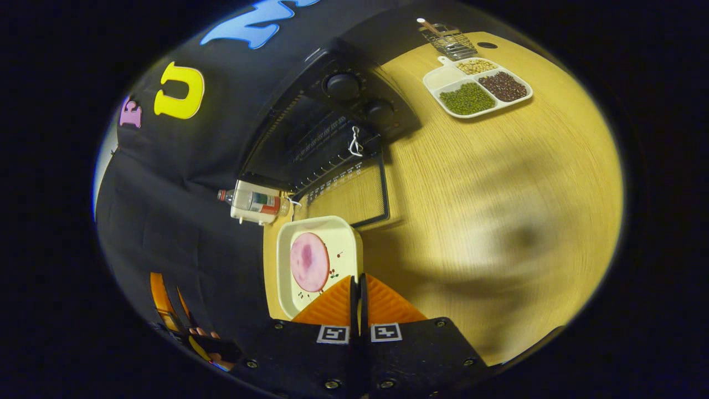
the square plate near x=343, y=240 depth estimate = 16.4 cm
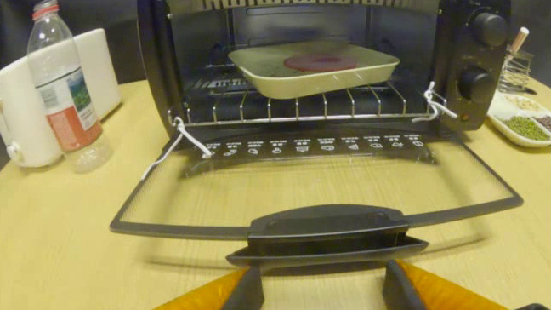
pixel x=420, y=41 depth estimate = 23.1 cm
